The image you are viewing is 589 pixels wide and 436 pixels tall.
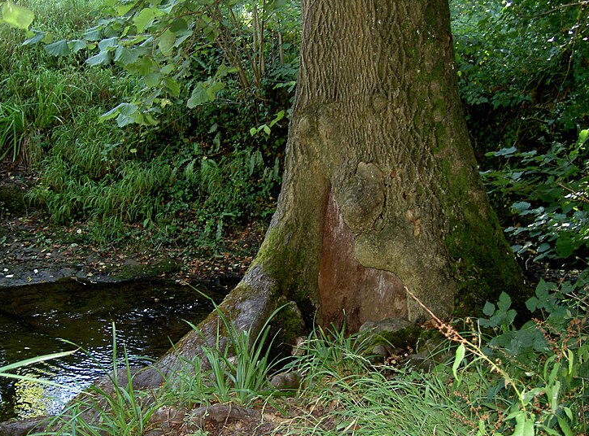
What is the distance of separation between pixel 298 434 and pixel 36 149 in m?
7.84

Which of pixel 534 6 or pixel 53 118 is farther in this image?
pixel 53 118

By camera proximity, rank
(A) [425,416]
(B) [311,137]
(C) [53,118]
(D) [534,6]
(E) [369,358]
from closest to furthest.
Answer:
(A) [425,416] → (E) [369,358] → (B) [311,137] → (D) [534,6] → (C) [53,118]

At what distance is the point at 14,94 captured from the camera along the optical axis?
9946 mm

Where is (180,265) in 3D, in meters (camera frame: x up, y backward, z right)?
(-0.61, -8.35, -1.45)

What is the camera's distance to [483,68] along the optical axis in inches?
320

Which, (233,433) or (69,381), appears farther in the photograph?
(69,381)

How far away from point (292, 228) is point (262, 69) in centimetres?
551

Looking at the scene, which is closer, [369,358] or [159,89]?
[369,358]

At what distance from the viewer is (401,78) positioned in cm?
418

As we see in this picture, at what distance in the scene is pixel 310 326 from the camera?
4.54 meters

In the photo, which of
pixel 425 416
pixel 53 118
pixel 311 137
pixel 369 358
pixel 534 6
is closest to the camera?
pixel 425 416

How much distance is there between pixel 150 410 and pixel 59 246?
595 centimetres

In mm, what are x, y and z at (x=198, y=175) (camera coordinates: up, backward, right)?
(605, -9318, -1366)

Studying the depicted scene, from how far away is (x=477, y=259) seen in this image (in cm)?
413

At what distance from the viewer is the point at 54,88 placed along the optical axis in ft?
32.6

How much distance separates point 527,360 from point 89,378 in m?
3.80

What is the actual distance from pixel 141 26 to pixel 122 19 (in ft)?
3.38

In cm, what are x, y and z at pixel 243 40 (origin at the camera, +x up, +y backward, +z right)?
(265, -981, -76)

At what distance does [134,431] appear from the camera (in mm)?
3088

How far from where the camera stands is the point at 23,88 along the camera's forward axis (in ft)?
32.8

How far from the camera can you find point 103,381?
4.34 metres

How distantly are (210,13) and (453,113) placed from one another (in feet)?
6.92
